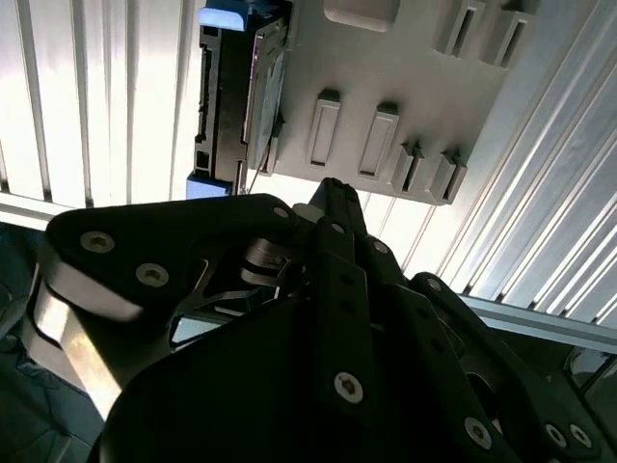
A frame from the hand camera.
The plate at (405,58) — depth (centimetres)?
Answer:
Approximately 28.3 cm.
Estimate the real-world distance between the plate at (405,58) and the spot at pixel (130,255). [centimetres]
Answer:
I get 26.8 cm.
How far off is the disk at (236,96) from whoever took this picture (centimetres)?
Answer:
It's 15.9 cm away.
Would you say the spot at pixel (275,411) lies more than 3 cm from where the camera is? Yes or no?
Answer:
yes
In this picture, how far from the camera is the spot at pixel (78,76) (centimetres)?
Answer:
Looks like 30.3 cm.
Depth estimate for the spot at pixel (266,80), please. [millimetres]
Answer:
It's 195 mm away.
